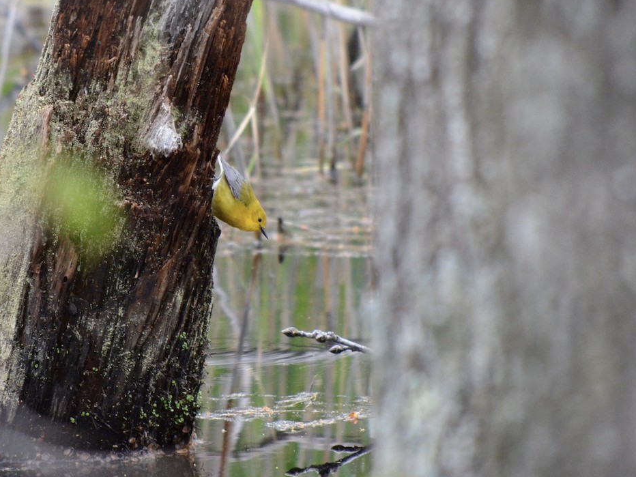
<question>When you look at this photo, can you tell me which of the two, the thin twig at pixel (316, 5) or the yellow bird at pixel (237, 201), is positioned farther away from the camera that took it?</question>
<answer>the thin twig</answer>
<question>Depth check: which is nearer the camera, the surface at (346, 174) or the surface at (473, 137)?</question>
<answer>the surface at (473, 137)</answer>
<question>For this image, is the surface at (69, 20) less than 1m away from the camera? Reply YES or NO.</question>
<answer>NO</answer>
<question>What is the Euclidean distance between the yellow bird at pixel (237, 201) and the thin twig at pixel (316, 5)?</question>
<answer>~0.5m</answer>
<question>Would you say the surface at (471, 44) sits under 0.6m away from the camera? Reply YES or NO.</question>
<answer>NO</answer>
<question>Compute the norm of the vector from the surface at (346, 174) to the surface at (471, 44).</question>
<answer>~2.1m</answer>
